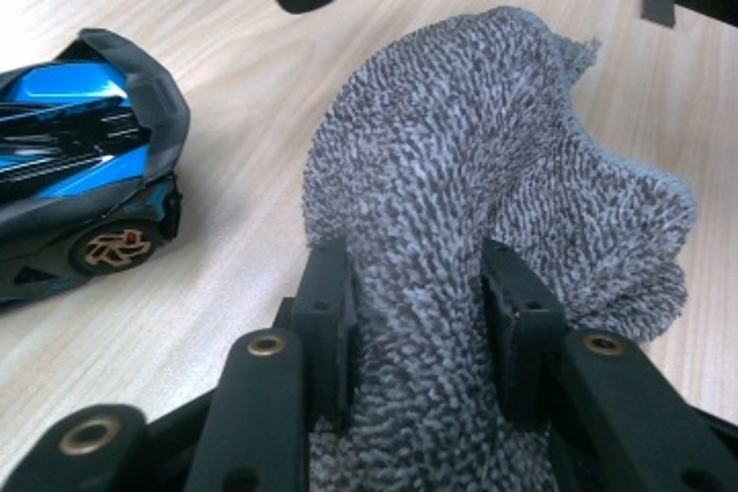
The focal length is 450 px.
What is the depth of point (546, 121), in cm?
10.0
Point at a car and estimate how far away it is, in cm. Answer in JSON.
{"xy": [60, 132], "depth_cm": 12.0}
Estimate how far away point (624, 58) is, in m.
0.254
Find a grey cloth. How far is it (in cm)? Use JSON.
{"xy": [456, 158], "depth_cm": 8.9}
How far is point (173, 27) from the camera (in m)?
0.197
